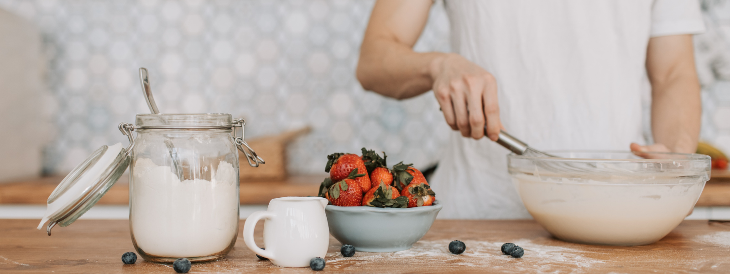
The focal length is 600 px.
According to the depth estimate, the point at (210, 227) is twenty-four inches from the camera.
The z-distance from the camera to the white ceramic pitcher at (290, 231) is twenty-four inches.
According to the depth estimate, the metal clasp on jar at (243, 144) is twenty-seven inches from the camera.
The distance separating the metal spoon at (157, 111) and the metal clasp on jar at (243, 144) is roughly four inches.
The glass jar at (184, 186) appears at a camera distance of twenty-four inches.
